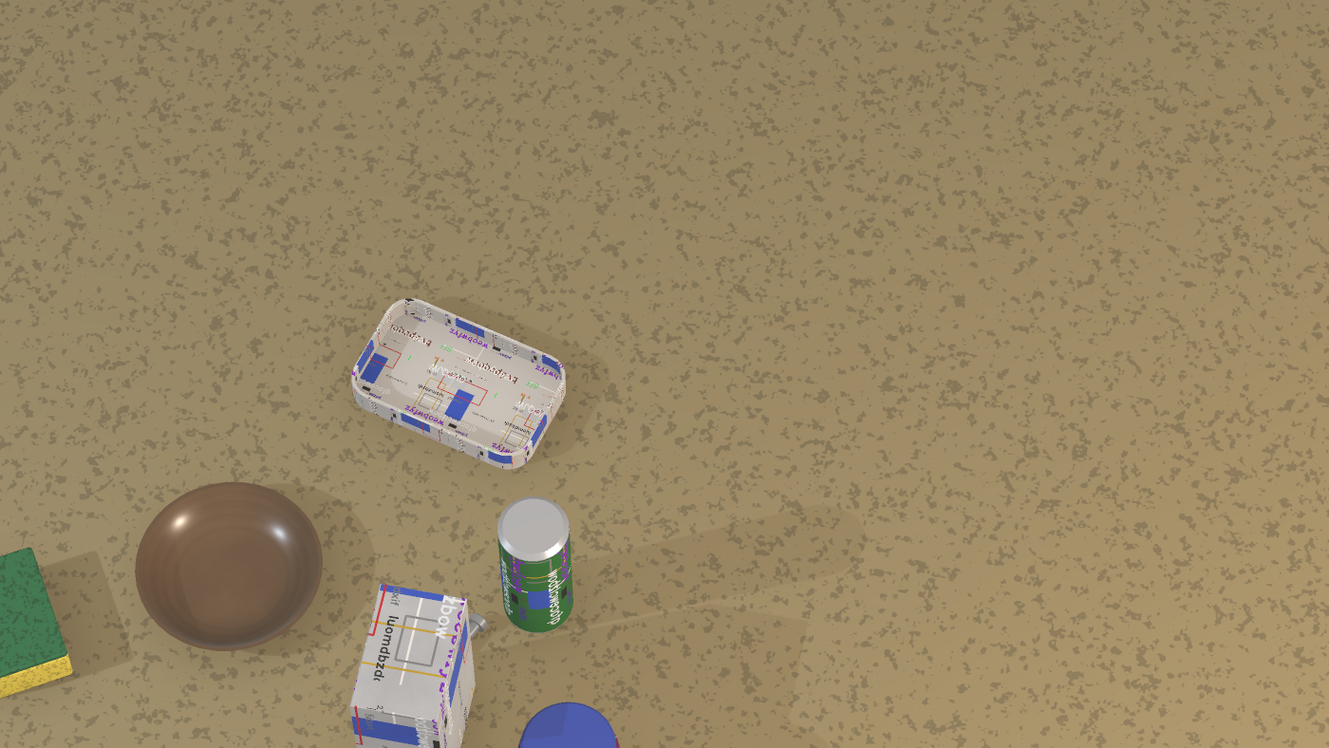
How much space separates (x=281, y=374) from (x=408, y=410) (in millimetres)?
106

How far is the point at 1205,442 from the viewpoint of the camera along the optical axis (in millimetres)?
3401

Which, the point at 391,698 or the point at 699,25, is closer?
the point at 391,698

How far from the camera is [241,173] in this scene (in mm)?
3519

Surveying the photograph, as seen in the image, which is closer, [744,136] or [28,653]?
[28,653]

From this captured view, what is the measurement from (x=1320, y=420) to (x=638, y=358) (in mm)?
533

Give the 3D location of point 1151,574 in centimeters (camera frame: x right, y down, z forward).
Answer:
(37.2, 15.3, 334.8)

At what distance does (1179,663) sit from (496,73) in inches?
29.22

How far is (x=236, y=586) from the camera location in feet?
10.96

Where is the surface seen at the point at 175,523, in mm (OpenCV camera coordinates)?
(-374, 114, 3352)

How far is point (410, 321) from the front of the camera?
3.45 metres

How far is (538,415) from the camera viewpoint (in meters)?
3.41

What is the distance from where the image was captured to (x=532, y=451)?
11.128 ft

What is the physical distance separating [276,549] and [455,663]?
9.69 inches

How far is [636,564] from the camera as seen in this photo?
11.003 ft

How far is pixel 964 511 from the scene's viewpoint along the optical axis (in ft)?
11.07

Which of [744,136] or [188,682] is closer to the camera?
[188,682]
